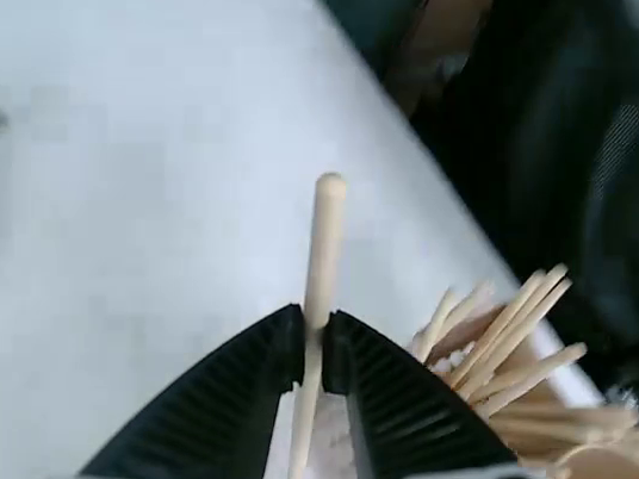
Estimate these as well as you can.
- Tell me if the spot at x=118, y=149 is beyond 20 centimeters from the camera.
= Yep.
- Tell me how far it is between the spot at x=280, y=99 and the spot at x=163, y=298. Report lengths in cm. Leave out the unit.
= 23.6
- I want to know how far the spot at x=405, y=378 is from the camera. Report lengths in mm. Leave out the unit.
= 108
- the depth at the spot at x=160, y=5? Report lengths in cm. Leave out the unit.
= 52.3
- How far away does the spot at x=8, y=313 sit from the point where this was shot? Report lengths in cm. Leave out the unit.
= 34.1
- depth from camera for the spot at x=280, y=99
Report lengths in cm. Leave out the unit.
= 52.2
